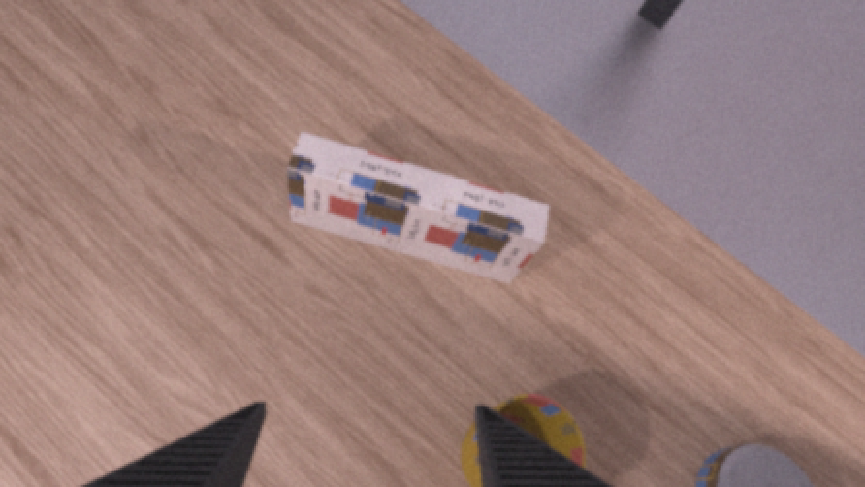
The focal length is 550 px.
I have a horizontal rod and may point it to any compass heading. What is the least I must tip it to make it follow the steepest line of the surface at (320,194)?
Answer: 90 deg.
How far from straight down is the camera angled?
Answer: 29 deg.
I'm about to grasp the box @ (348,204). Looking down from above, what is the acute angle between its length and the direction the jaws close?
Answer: 12 deg.
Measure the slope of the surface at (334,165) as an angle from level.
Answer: 0 deg.
